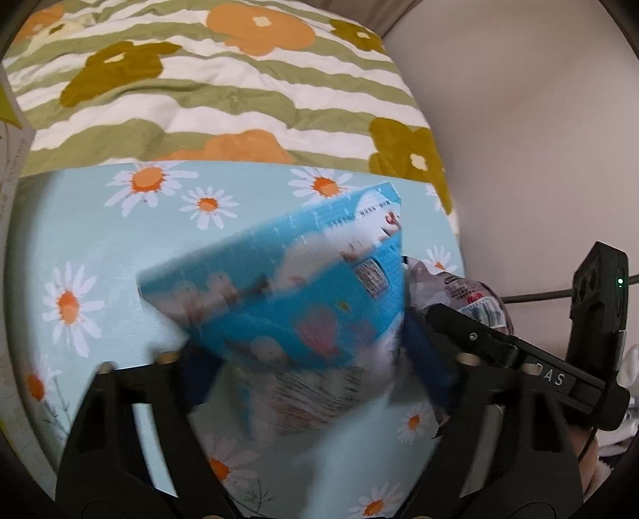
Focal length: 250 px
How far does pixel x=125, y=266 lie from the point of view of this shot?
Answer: 4.2 inches
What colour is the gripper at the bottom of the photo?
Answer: The gripper is black.
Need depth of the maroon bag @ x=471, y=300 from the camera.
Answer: 4.2 inches
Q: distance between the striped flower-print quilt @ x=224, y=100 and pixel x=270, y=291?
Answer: 16.5 inches
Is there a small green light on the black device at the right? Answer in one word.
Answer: Yes
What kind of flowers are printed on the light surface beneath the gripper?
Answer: It is printed with white daisies that have orange centres.
